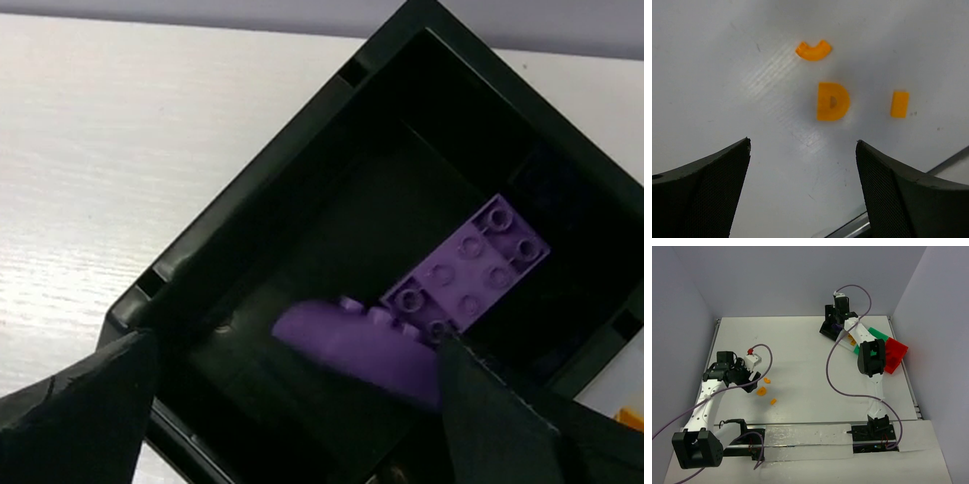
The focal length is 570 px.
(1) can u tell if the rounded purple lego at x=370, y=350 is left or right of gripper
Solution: Right.
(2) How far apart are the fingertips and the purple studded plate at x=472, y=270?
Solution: 10.4 cm.
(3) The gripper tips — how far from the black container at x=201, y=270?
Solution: 5.1 cm.
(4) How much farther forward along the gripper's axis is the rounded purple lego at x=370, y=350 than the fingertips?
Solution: 3.3 cm.
